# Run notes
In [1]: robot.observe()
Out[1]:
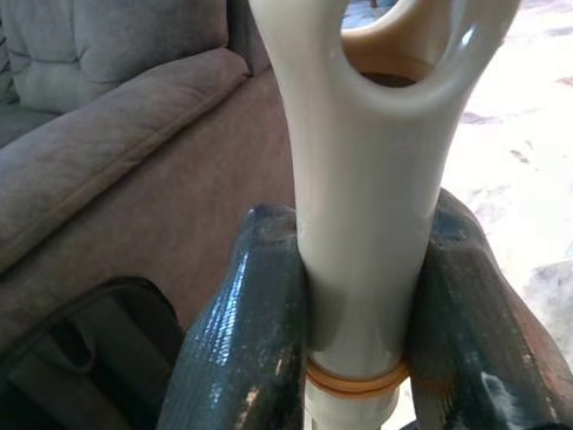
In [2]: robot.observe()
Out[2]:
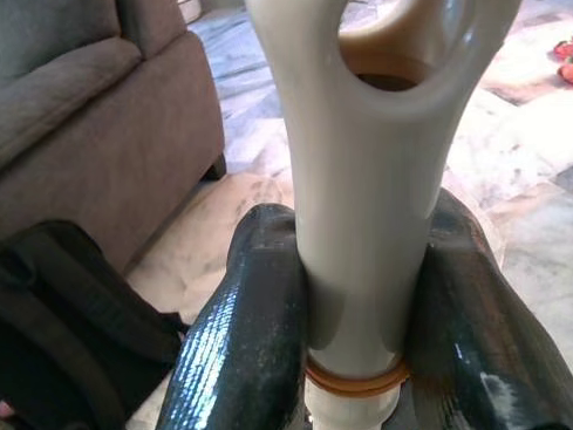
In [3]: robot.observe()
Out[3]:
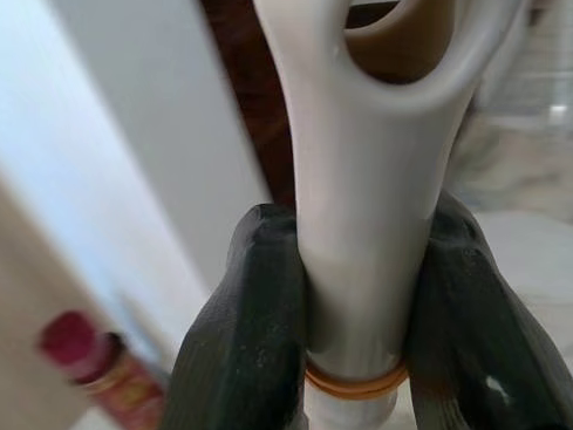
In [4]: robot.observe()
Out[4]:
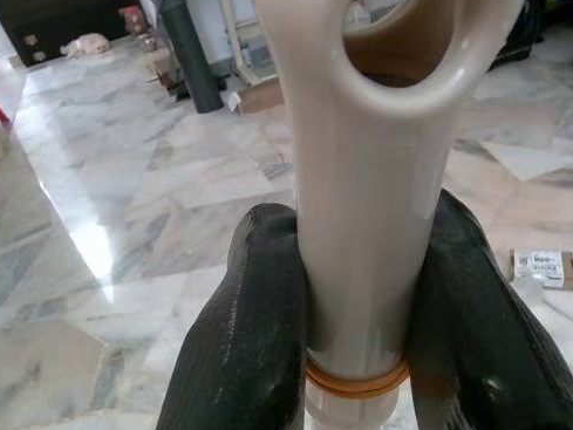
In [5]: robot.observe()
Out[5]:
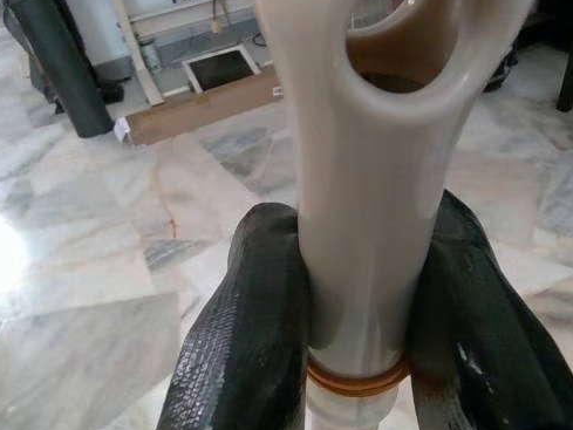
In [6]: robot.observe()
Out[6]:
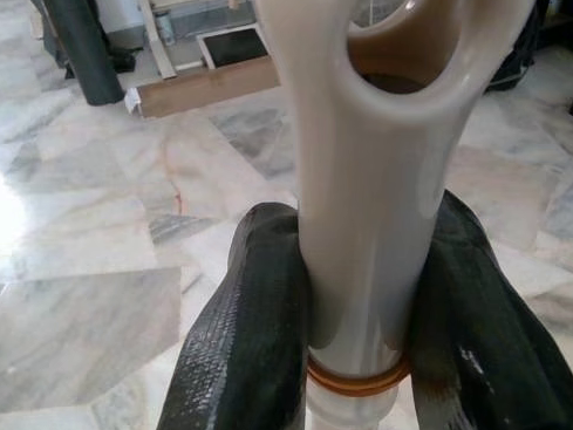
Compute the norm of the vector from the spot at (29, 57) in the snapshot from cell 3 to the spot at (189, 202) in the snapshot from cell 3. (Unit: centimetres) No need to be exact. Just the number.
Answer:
20
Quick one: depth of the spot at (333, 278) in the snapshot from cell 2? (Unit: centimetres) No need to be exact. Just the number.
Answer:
7
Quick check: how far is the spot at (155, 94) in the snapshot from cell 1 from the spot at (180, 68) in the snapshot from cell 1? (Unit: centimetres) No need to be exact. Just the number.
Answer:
8
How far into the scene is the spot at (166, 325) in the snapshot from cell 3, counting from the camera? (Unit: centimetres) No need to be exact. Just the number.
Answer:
81
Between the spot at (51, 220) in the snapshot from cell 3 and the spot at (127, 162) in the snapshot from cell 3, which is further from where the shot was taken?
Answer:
spot at (51, 220) in the snapshot from cell 3
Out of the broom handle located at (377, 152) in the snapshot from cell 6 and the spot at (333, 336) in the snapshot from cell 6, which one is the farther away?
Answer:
spot at (333, 336) in the snapshot from cell 6
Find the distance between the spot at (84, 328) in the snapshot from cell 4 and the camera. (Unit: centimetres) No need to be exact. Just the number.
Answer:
123
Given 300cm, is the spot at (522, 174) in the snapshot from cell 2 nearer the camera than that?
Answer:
Yes.
